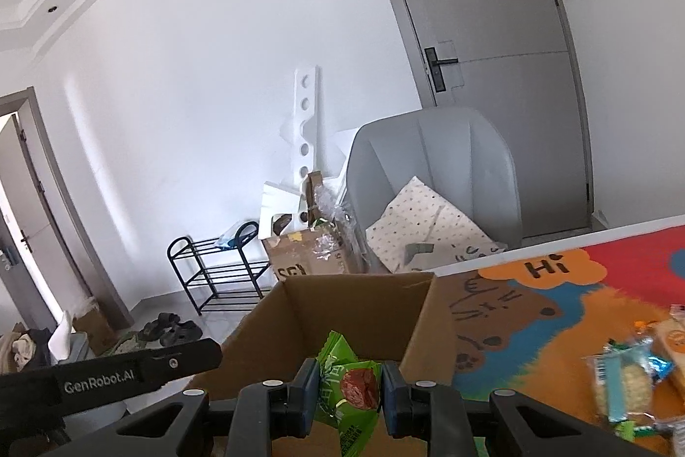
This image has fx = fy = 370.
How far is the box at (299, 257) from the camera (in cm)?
192.0
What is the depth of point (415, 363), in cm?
22.0
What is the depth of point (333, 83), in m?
1.65
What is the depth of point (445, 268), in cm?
49.3
